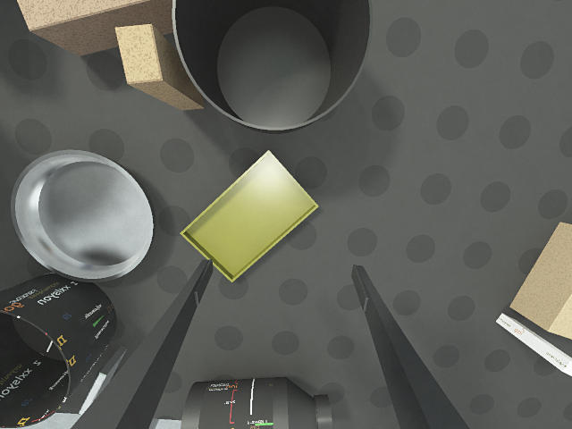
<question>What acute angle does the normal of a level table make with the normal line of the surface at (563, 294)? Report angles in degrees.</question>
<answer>90°</answer>
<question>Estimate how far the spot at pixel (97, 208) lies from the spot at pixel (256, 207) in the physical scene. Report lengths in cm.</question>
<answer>14 cm</answer>
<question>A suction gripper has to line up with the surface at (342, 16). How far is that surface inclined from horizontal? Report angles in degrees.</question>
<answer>87°</answer>
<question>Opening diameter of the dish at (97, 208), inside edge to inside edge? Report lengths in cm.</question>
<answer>11 cm</answer>
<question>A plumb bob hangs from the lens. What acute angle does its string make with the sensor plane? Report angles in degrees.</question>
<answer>77°</answer>
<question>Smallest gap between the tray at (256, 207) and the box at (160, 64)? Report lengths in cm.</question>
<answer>6 cm</answer>
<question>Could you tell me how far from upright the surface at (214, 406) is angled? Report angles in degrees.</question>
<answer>22°</answer>
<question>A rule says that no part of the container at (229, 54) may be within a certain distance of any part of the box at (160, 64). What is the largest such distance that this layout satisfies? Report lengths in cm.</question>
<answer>1 cm</answer>
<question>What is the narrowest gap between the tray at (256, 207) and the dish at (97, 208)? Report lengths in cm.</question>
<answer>2 cm</answer>
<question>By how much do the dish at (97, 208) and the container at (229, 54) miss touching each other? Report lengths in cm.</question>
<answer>9 cm</answer>
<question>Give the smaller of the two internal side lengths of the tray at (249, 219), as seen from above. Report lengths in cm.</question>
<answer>6 cm</answer>
